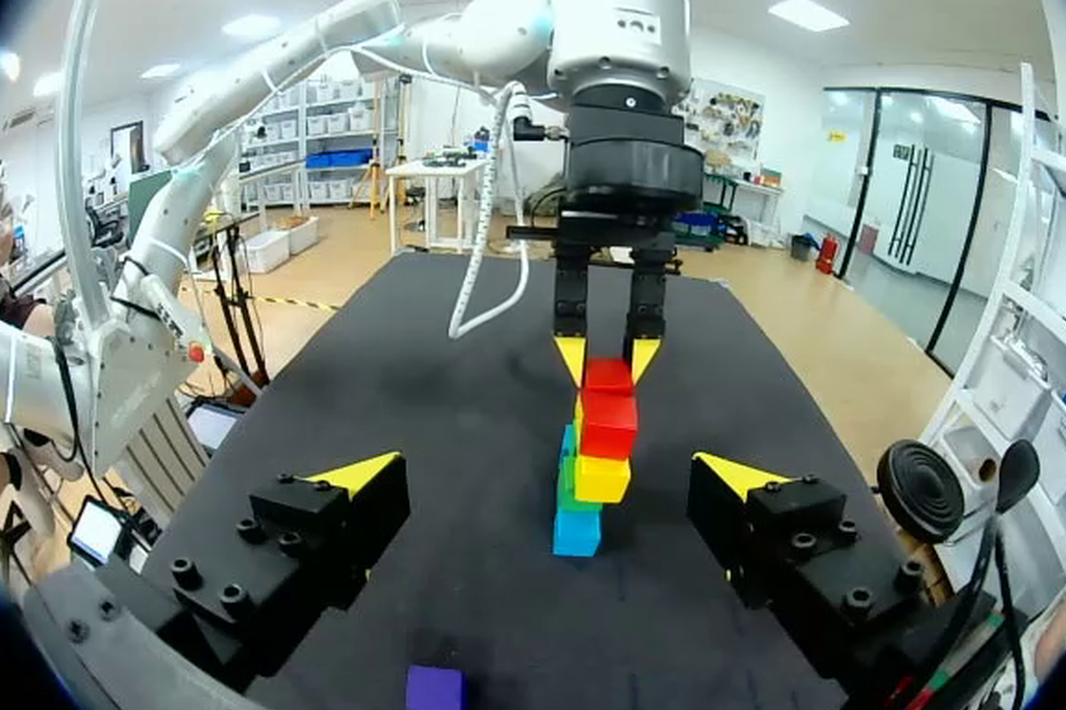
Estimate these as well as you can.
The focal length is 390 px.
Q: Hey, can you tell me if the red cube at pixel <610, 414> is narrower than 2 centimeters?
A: No
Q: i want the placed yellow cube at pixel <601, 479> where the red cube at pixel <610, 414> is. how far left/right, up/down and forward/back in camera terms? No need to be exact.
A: Right 0 centimeters / up 4 centimeters / forward 0 centimeters
